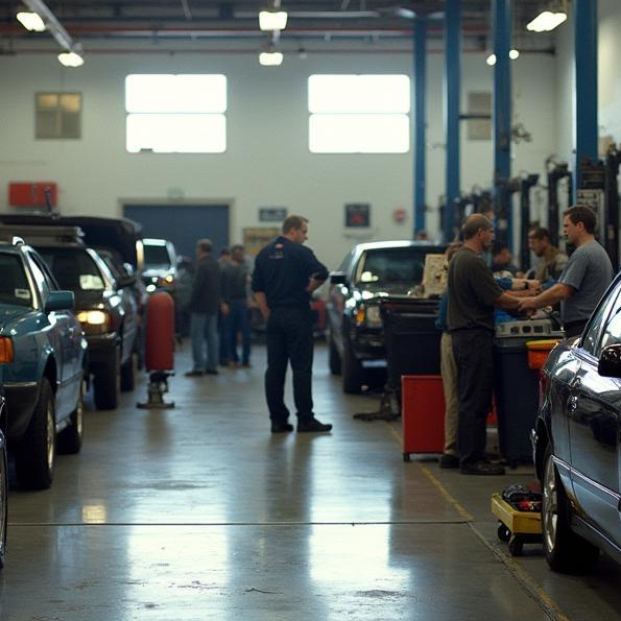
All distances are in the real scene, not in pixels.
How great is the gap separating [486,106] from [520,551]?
27684 millimetres

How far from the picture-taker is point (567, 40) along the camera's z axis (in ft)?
107

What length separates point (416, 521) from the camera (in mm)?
8892

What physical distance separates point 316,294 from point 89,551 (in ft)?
83.1

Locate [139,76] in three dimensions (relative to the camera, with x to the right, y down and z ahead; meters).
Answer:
(-3.83, -5.23, 34.18)

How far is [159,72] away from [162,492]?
2517cm

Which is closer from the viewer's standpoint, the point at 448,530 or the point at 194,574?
the point at 194,574

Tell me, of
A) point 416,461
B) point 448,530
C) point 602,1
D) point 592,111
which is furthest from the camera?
point 602,1

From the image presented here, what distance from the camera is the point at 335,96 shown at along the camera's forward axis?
34.4 meters

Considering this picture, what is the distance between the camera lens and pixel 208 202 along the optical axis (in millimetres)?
34234

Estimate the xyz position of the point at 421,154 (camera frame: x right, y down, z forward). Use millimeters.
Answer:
(2248, -3161, 31171)

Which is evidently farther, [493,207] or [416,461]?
[493,207]

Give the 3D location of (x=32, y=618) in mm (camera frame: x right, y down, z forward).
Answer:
(-1139, 1263, 6303)

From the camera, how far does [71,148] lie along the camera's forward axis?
34.1m

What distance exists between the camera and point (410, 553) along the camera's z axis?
786 cm

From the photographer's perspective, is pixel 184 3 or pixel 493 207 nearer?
pixel 493 207

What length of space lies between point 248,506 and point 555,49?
25.9m

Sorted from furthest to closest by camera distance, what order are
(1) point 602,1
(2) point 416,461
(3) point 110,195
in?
(3) point 110,195 > (1) point 602,1 > (2) point 416,461

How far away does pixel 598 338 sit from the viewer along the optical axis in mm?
6785

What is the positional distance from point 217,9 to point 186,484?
24.1m

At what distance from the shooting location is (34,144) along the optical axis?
112 feet

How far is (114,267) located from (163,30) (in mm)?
14620

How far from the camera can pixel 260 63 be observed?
31.0m
